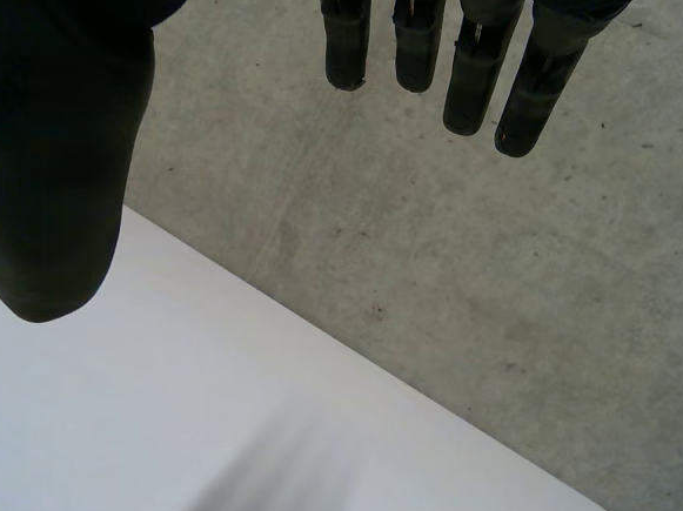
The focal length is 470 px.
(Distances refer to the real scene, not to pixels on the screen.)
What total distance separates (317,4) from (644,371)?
681 millimetres

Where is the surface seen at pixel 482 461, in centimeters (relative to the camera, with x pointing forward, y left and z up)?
(62.8, -18.9, -27.6)

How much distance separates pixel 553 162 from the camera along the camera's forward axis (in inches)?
24.18

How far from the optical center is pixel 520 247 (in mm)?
641

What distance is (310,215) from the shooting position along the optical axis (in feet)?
2.355

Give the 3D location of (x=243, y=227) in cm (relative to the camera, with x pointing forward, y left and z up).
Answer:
(75.3, 15.9, 4.6)

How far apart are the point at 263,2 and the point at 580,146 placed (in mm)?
497

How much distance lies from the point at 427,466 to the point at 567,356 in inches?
9.71

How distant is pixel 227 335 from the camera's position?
2.047ft

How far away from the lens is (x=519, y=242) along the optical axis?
2.101 ft

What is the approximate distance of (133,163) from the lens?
0.797m

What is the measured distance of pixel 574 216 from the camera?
2.023 feet

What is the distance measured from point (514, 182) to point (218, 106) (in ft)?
1.530

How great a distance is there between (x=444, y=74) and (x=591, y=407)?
1.638 ft

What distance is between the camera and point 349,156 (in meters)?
0.688

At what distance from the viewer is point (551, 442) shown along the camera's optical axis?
666 millimetres

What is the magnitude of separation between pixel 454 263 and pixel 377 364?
0.642 ft

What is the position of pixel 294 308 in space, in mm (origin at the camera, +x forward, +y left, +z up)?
(746, 76, -85)
